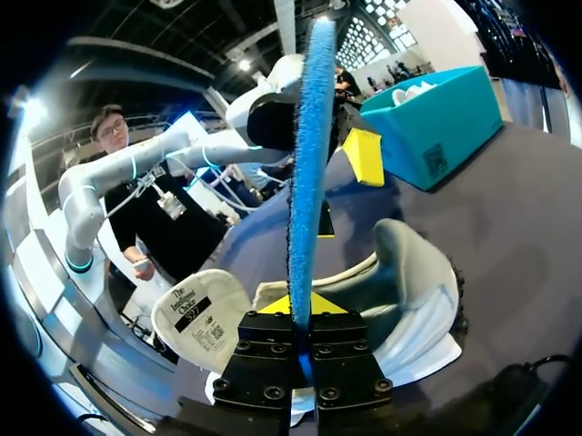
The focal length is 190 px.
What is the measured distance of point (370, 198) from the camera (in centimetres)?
35.4

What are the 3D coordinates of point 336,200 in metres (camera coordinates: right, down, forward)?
(0.075, -0.054, 0.440)

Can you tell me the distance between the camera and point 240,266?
1.663 feet

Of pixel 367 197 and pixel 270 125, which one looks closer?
pixel 270 125

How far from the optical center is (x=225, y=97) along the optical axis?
5.105 metres

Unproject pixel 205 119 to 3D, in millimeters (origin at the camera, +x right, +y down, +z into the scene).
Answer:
(-3221, -3420, 5020)

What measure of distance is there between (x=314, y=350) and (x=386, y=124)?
293mm

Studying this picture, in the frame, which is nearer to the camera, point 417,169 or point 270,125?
point 270,125

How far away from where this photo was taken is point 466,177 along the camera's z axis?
0.702ft

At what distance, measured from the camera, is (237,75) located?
4781 mm

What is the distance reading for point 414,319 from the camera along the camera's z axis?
0.091 metres

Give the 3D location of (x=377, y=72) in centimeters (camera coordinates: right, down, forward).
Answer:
(242.7, -497.3, 447.6)

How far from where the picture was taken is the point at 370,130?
0.480 feet

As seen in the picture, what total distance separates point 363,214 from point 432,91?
0.246 metres

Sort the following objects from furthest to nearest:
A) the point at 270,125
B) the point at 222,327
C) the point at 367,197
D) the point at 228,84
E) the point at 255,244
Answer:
the point at 228,84
the point at 255,244
the point at 367,197
the point at 270,125
the point at 222,327

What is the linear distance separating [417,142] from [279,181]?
2606 millimetres

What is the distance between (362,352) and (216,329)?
10.9 centimetres

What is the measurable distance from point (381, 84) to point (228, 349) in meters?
7.006

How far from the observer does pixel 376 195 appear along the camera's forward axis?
1.138 ft

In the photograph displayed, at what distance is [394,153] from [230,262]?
1.837 ft

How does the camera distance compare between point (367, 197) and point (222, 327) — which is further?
point (367, 197)

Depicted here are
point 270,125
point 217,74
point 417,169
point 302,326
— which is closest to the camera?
point 302,326

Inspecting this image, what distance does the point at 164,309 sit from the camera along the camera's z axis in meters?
0.087
